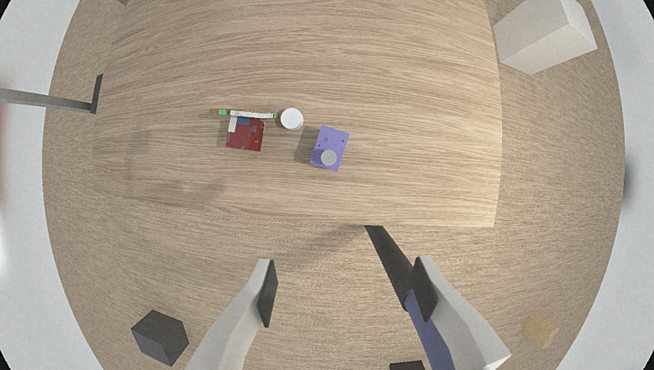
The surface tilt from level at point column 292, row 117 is 0°.
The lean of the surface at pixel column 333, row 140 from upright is 90°.
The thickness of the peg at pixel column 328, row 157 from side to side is 0.029 m.
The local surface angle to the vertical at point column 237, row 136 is 90°.
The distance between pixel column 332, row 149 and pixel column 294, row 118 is 0.112 m.
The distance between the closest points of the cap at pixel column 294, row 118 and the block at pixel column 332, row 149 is 0.049 m.
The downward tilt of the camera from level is 84°.
